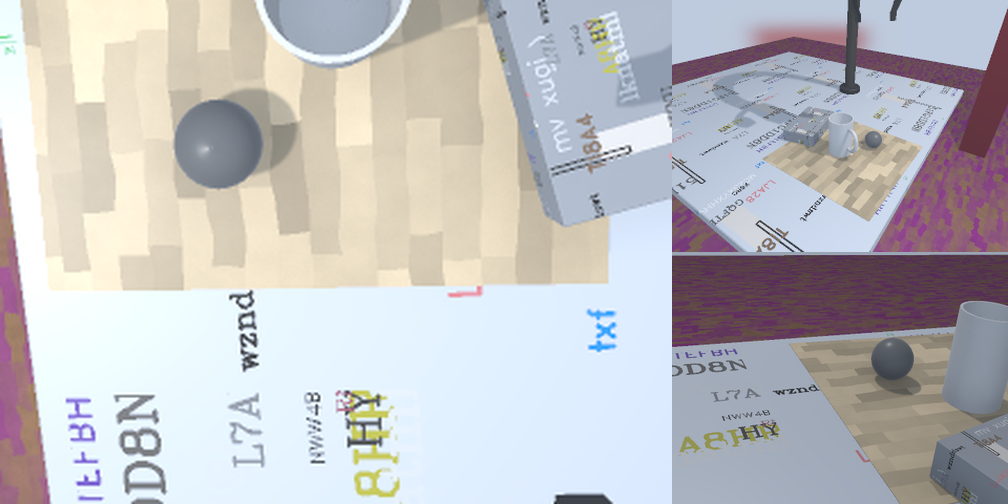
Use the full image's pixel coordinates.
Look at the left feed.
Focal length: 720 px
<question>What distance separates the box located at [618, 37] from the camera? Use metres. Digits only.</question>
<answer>0.371</answer>
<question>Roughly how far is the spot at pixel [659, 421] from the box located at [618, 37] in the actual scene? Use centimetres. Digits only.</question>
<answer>22.2</answer>
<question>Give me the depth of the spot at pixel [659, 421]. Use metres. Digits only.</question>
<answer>0.457</answer>
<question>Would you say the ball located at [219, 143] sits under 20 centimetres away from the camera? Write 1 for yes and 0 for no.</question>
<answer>0</answer>
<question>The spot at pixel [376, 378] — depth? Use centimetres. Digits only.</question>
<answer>45.2</answer>
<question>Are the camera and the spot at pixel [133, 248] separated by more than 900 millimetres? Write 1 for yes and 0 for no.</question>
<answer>0</answer>
